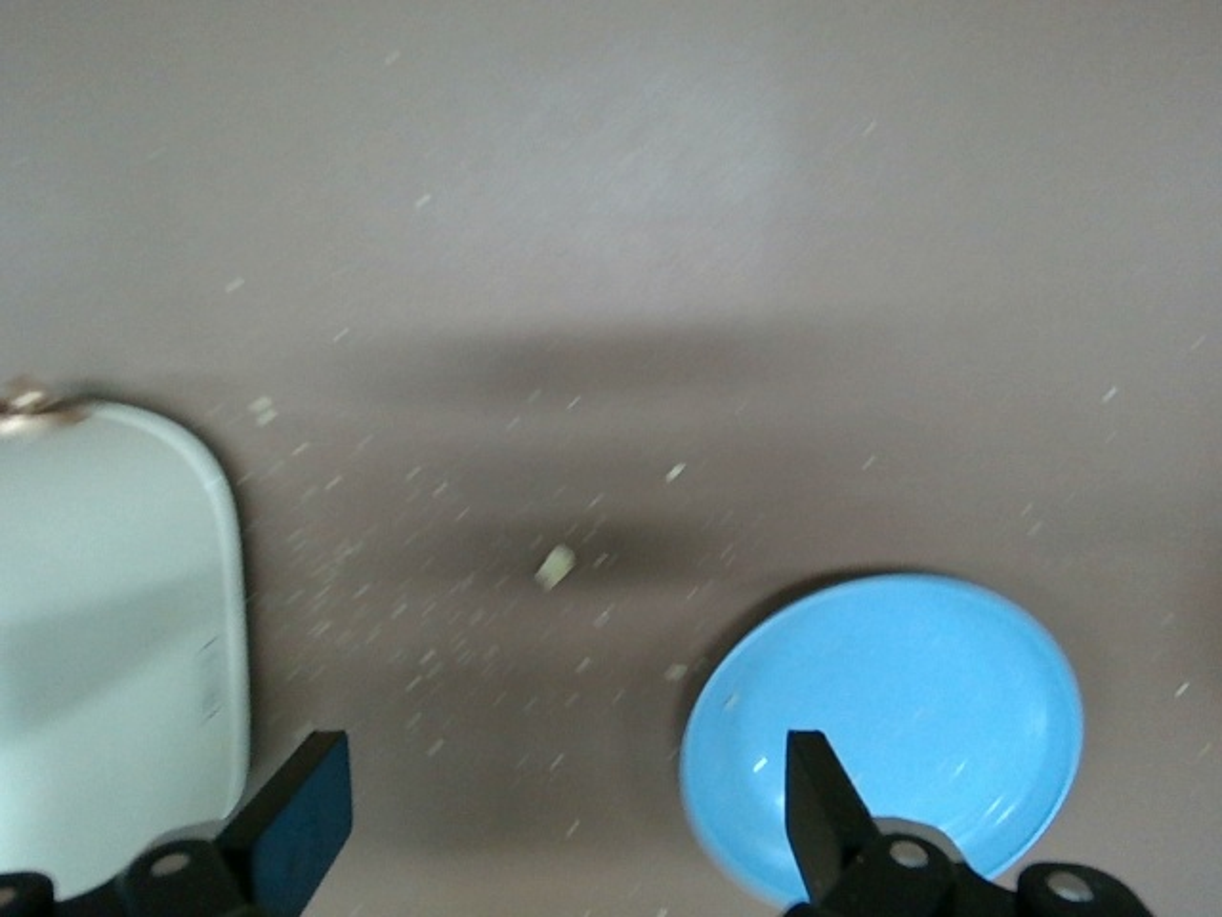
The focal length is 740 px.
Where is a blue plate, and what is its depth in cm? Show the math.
Pixel: (940, 692)
Endpoints: (681, 761), (1080, 706)
Apparent span = sqrt((1080 - 681)**2 + (761 - 706)**2) = 403 px
Physical span ~ 19.9 cm
Depth = focal length * physical span / apparent span = 740 * 19.9 / 403 = 36.5 cm
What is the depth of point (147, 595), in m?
0.286
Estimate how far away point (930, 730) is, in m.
0.385
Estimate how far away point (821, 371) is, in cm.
34.1
